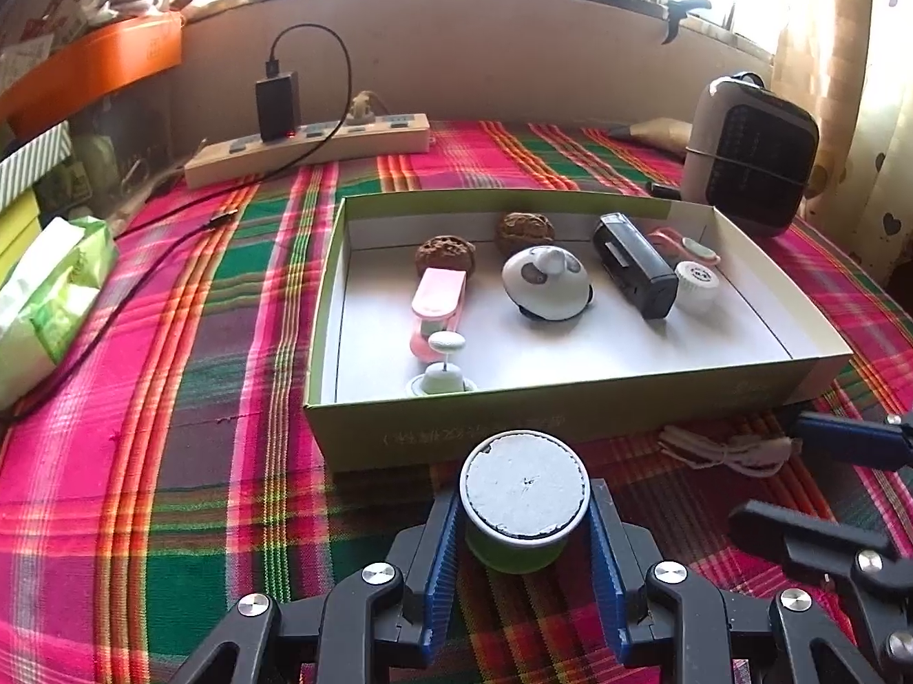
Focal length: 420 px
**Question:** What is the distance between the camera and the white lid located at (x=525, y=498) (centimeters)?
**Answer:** 10.6 centimeters

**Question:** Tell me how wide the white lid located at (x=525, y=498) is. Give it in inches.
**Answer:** 1.3 inches

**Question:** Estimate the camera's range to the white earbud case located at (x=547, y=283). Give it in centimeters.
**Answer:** 19.4 centimeters

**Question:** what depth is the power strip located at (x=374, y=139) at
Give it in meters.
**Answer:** 0.332 meters

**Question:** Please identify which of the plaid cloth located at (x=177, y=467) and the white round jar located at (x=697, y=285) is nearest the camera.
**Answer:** The plaid cloth

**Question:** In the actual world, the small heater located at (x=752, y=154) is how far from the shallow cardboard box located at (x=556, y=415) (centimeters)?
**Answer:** 29.8 centimeters

